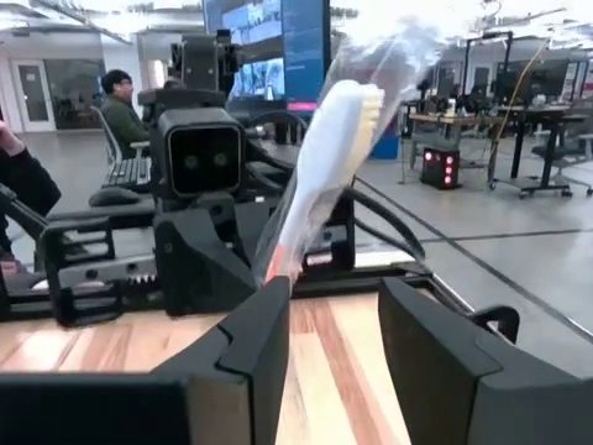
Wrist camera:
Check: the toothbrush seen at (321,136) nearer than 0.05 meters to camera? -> no
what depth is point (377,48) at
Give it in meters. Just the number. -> 0.11
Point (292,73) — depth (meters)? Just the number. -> 1.01
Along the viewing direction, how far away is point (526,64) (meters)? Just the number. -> 4.21
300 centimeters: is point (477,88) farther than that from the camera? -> yes
